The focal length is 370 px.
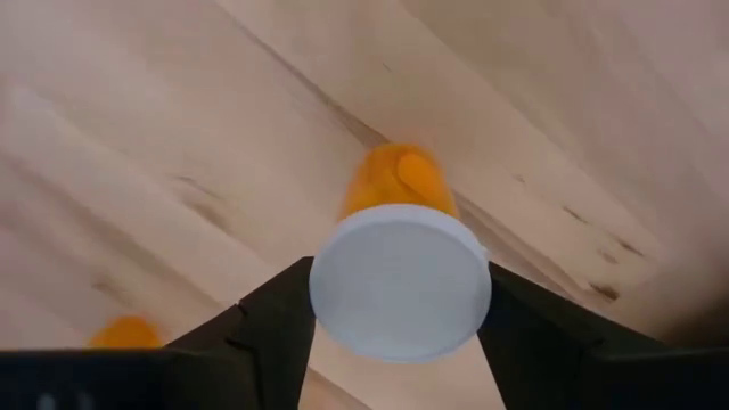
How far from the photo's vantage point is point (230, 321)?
6.7cm

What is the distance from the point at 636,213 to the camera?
0.542 ft

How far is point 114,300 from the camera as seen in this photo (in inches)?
9.02

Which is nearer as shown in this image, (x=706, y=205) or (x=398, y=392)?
(x=706, y=205)

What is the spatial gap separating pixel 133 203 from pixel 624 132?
239mm

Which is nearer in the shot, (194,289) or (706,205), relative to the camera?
(706,205)

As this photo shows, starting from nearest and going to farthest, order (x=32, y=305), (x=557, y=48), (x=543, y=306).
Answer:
(x=543, y=306) → (x=557, y=48) → (x=32, y=305)

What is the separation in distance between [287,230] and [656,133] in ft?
0.56

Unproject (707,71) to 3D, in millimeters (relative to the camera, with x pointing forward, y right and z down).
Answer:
(141, 132, -52)

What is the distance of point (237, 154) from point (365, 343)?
0.399 ft

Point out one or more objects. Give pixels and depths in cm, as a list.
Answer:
- white cap (341, 284): 8.8 cm

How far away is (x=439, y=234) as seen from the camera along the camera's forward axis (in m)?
0.08

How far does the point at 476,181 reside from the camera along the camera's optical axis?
0.17 metres

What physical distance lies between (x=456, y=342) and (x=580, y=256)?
117mm

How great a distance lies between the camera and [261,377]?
0.06m

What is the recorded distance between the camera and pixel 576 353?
6.1 cm

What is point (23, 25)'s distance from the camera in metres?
0.17

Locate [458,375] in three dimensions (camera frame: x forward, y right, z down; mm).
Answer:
(216, 57, 98)
